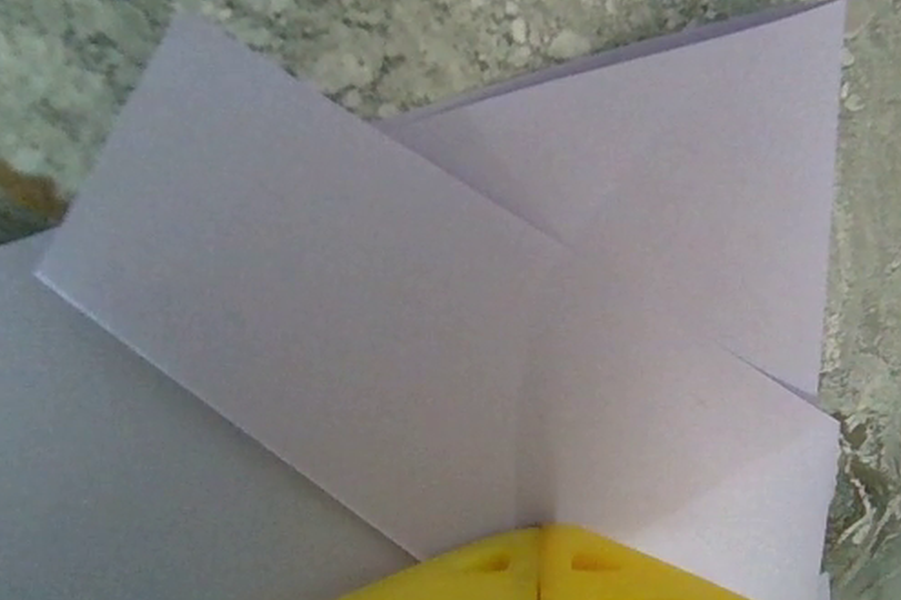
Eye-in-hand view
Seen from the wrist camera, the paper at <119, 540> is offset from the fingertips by 0.038 metres left.
